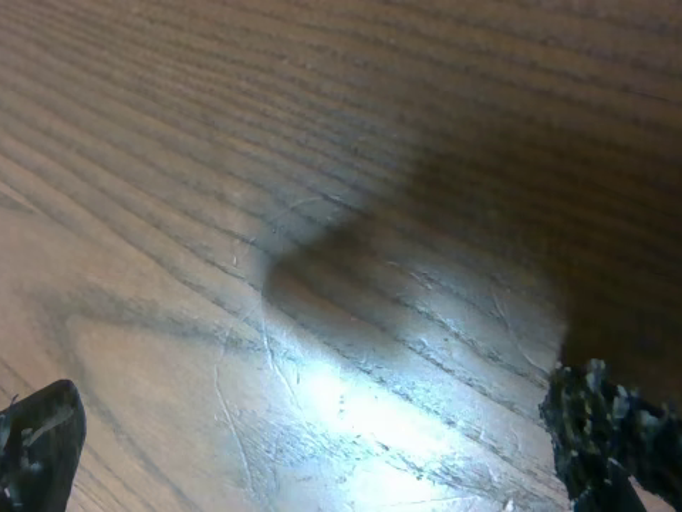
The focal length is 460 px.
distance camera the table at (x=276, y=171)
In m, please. It's roughly 0.122 m from the lens.
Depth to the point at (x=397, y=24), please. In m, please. Looks like 0.105 m.
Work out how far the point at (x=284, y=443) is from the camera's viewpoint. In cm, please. About 13.6 cm from the camera.
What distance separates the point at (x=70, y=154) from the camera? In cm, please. Roughly 14.8 cm from the viewpoint.
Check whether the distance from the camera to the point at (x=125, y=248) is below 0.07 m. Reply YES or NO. NO
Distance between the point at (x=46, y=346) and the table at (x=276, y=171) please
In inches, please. Roughly 4.9 in.
